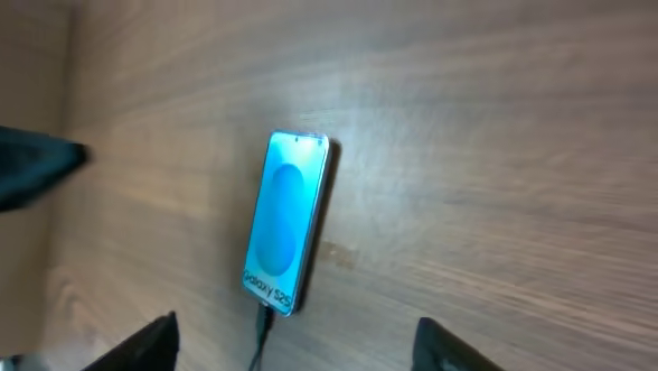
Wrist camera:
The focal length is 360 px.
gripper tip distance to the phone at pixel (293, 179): 0.204 m
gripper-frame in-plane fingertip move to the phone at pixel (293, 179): 0.003 m to the left / 0.035 m down
